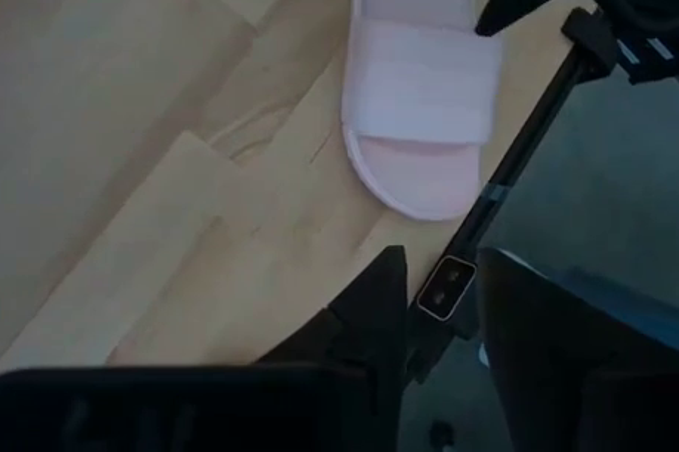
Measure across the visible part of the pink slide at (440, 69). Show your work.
Physical size ≈ 11.4 cm
Opposite edges: (346, 63), (498, 74)
Apparent size = sqrt((498 - 346)^2 + (74 - 63)^2) = 152 px
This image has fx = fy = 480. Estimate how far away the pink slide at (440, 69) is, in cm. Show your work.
Distance = focal length * physical size / apparent size = 480 * 11.4 / 152 = 36.0 cm
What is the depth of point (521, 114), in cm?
39.8
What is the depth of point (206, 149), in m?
0.305
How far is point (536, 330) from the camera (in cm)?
7.1
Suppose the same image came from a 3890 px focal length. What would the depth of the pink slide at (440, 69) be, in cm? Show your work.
Distance = focal length * physical size / apparent size = 3890 * 11.4 / 152 = 291.8 cm
